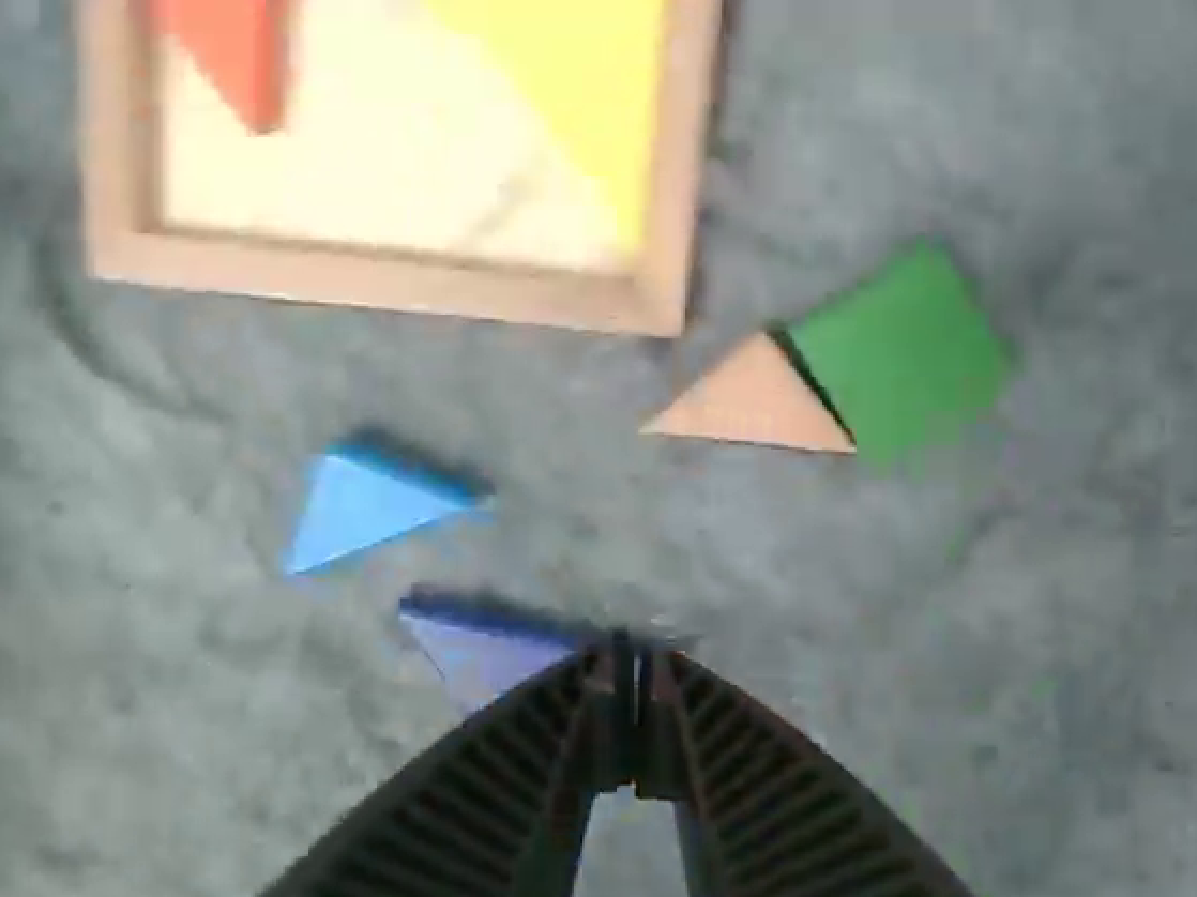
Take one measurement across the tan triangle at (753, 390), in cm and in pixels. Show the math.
Physical span: about 2.3 cm
Edge pixels: (748, 442), (759, 333)
Apparent span = sqrt((759 - 748)^2 + (442 - 333)^2) = 110 px
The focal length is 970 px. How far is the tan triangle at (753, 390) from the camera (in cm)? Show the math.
Depth = focal length * physical span / apparent span = 970 * 2.3 / 110 = 20.3 cm
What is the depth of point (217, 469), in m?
0.218
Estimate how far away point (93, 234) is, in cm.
20.0
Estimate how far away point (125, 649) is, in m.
0.229
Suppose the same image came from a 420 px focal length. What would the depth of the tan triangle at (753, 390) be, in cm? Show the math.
Depth = focal length * physical span / apparent span = 420 * 2.3 / 110 = 8.8 cm
